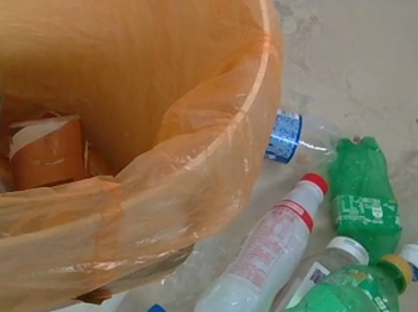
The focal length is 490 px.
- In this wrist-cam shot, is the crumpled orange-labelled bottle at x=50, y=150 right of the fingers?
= no
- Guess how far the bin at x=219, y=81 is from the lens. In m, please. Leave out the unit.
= 0.213
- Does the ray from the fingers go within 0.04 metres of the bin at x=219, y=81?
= yes
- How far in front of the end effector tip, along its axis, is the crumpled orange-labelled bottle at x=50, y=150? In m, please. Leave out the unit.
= 0.244
